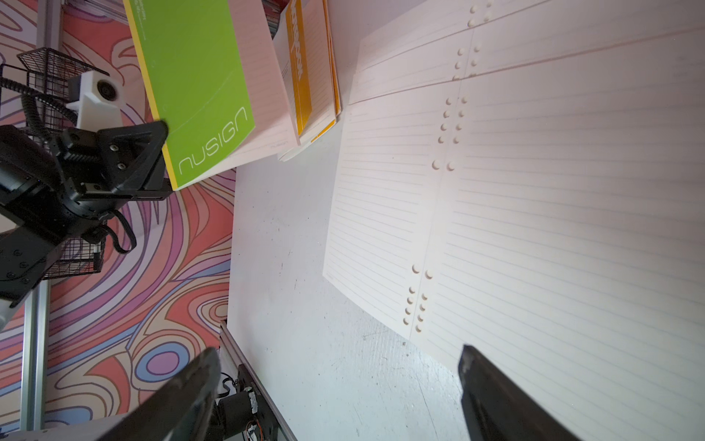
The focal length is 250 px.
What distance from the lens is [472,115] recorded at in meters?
0.196

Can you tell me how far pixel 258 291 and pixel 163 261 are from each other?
325 millimetres

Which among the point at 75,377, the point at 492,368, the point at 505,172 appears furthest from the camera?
the point at 75,377

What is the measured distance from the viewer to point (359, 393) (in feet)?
0.930

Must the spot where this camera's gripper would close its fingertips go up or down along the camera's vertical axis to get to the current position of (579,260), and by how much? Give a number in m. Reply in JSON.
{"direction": "up", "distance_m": 0.029}

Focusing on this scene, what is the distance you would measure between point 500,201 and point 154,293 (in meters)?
0.794

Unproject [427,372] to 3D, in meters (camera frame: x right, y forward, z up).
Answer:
(0.076, 0.218, -0.126)

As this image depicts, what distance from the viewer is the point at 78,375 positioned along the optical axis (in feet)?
1.849

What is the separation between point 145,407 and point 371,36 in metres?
0.348

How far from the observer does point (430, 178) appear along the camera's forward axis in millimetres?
222

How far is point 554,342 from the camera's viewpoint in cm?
15.2

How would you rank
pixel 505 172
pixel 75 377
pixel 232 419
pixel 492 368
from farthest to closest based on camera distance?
pixel 75 377
pixel 232 419
pixel 505 172
pixel 492 368

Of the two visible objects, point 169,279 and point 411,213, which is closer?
point 411,213

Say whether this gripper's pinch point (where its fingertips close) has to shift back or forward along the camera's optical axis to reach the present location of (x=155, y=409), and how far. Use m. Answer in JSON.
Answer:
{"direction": "back", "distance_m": 0.030}

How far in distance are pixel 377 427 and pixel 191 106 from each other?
14.24 inches

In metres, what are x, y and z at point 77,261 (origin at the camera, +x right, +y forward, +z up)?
(-0.548, 0.510, -0.080)

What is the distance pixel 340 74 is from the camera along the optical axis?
13.27 inches

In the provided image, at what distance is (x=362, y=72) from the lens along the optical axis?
30.1cm

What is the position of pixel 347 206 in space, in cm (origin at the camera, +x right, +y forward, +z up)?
(0.7, 31.1, 1.6)

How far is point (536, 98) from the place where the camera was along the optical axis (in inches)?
6.44

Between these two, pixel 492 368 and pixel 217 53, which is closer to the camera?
pixel 492 368

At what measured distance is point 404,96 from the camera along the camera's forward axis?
0.816ft

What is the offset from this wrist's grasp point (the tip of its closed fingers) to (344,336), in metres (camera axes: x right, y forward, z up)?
(0.002, 0.213, -0.084)

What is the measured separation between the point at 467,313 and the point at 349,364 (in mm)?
167

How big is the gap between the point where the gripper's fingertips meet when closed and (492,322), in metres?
0.139

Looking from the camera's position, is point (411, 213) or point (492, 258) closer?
point (492, 258)

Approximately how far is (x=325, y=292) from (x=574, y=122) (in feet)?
0.963
